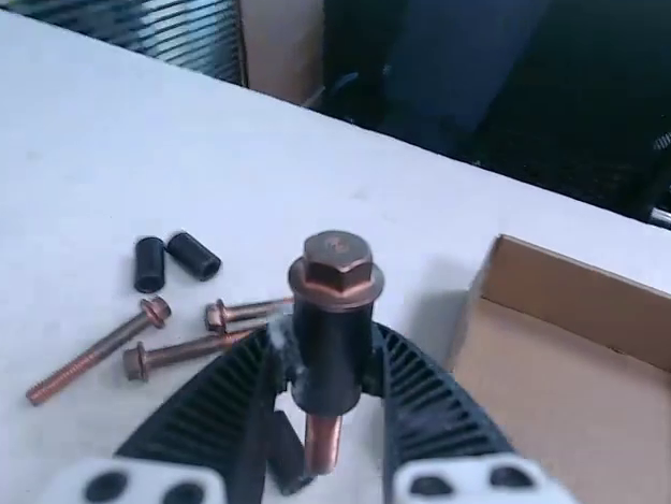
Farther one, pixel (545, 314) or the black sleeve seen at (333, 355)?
Pixel (545, 314), I'd say.
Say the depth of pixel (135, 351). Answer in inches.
Pixel (135, 351) sits about 9.5in away.
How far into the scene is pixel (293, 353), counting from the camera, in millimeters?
Approximately 115mm.
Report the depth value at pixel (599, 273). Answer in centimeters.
I'd say 26.2cm.
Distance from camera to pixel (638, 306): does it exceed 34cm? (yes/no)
no
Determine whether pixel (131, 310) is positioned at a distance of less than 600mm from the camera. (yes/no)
yes
